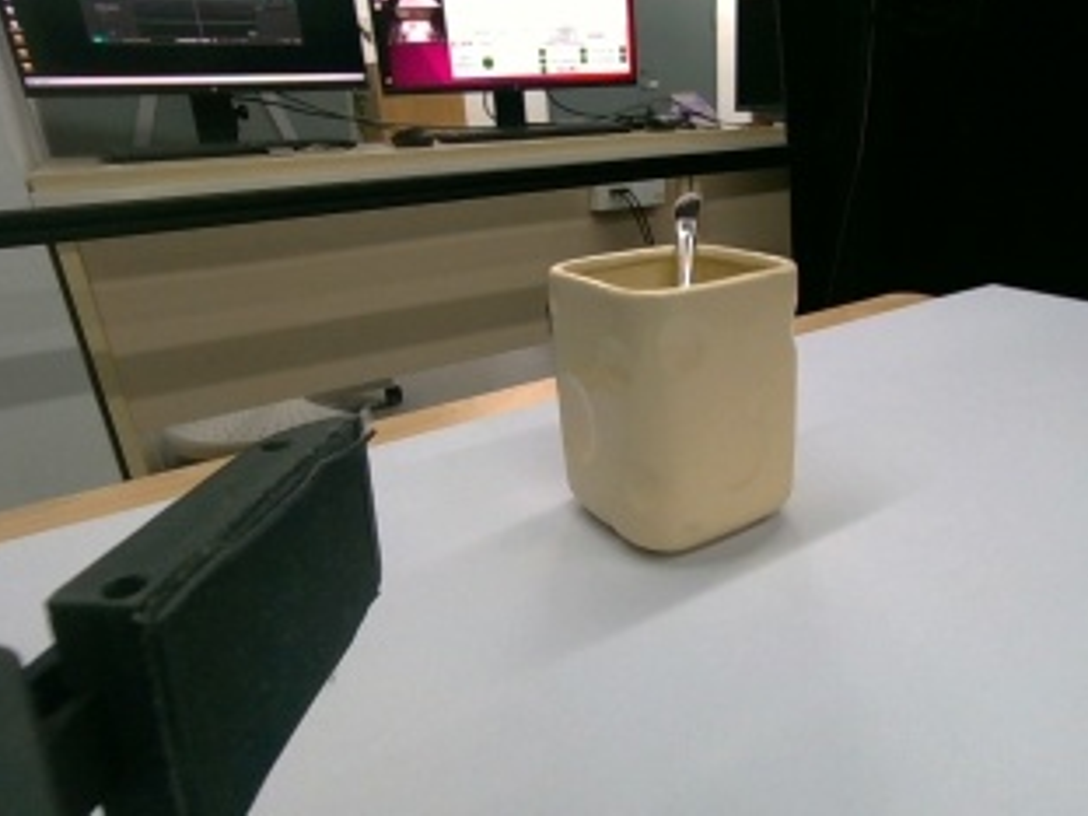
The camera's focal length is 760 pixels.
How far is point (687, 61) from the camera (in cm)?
324.3
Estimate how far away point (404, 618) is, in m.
0.273
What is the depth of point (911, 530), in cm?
31.4
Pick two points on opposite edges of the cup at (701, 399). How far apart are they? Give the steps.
Physical size ≈ 9.6 cm
Edge pixels: (561, 399), (795, 399)
Size in pixels = 795 - 561 = 234 px
